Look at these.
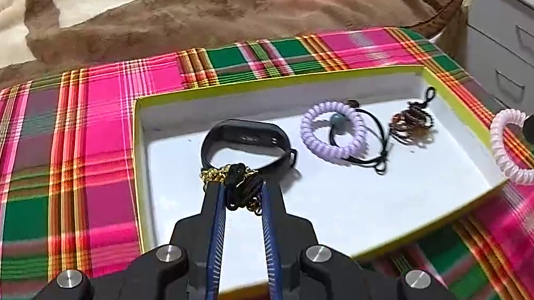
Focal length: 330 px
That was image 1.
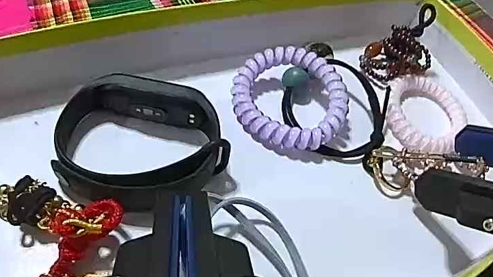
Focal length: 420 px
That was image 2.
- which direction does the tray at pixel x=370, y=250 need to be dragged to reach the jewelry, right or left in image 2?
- left
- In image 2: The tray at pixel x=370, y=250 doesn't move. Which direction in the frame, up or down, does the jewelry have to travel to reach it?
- down
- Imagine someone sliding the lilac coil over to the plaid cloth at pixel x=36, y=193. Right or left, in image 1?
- left
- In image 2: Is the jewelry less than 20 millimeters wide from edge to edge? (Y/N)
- N
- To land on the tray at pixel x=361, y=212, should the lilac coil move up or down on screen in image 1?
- down
